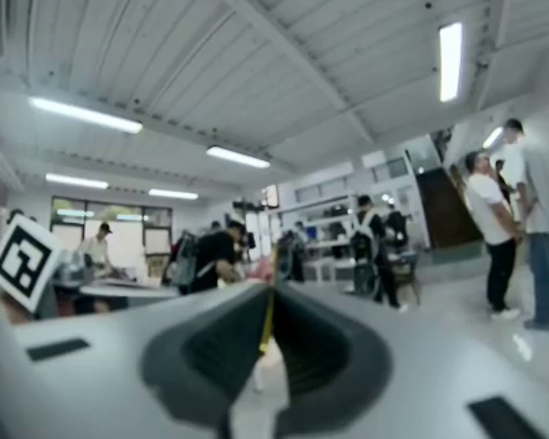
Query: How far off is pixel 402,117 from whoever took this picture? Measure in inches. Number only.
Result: 114.6
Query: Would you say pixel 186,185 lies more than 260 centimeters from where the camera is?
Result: yes
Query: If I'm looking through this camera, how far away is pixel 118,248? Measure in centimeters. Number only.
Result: 494.7
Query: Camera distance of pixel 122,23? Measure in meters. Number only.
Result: 0.925
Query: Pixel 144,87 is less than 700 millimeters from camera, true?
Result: no
